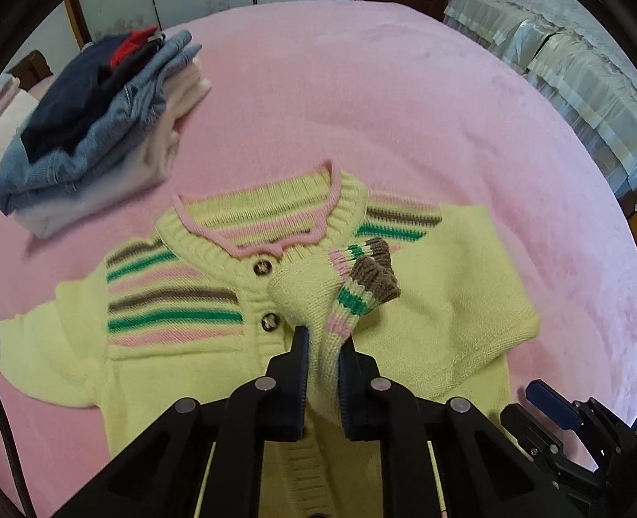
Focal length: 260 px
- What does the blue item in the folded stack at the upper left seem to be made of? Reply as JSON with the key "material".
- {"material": "denim"}
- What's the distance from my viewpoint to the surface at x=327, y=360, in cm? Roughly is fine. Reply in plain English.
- The camera's distance to the surface at x=327, y=360 comes out to 10 cm.
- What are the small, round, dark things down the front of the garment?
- They are buttons.
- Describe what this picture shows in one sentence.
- A black two-fingered gripper holds the striped cuff of a pale yellow knit cardigan laid out on a pink cover, with a stack of folded clothes nearby.
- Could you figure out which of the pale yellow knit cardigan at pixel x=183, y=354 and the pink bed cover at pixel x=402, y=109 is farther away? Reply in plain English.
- As for the pale yellow knit cardigan at pixel x=183, y=354 and the pink bed cover at pixel x=402, y=109, the farther away is the pink bed cover.
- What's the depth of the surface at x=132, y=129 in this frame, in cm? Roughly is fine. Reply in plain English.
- From the viewpoint of this photo, the surface at x=132, y=129 is 17 cm away.
